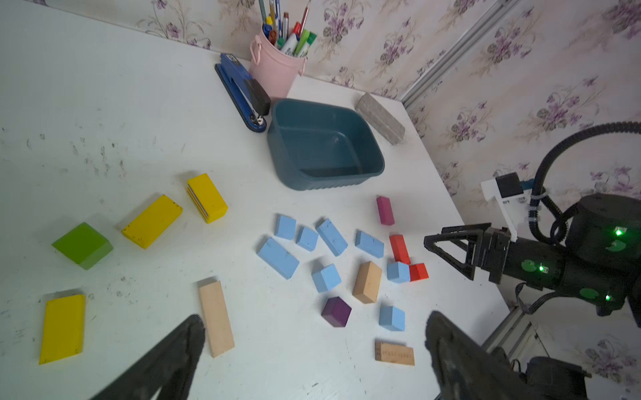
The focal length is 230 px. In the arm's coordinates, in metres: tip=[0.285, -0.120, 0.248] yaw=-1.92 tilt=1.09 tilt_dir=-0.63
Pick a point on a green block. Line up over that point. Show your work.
Green block: at (82, 245)
Where the gripper would land: (227, 336)
Gap right in the picture ≈ -0.156 m
Gap up in the picture ≈ 0.071 m
Picture right, in the arm's axes = (cos(yaw), sin(yaw)) = (cos(-1.92), sin(-1.92)) = (-0.342, -0.940)
Picture up, in the arm's axes = (-sin(yaw), cos(yaw)) = (0.940, -0.342)
Move = gap right × picture right + gap up × picture up = -0.156 × (-0.342, -0.940) + 0.071 × (0.940, -0.342) = (0.120, 0.122) m
New position = tip + move = (0.285, -0.120) + (0.120, 0.122) = (0.405, 0.002) m
Distance to move = √(0.120² + 0.122²) = 0.171 m
Lined up before moving (within 0.02 m)? 0.171 ≥ 0.02, so no
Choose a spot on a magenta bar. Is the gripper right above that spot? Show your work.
Magenta bar: at (384, 210)
Where the gripper would land: (227, 336)
Gap right in the picture ≈ 0.294 m
Gap up in the picture ≈ 0.232 m
Picture right, in the arm's axes = (cos(yaw), sin(yaw)) = (cos(-1.92), sin(-1.92)) = (-0.342, -0.940)
Picture up, in the arm's axes = (-sin(yaw), cos(yaw)) = (0.940, -0.342)
Move = gap right × picture right + gap up × picture up = 0.294 × (-0.342, -0.940) + 0.232 × (0.940, -0.342) = (0.118, -0.356) m
New position = tip + move = (0.285, -0.120) + (0.118, -0.356) = (0.403, -0.476) m
Distance to move = √(0.118² + (-0.356)²) = 0.375 m
Lined up (within 0.02 m)? 0.375 ≥ 0.02, so no
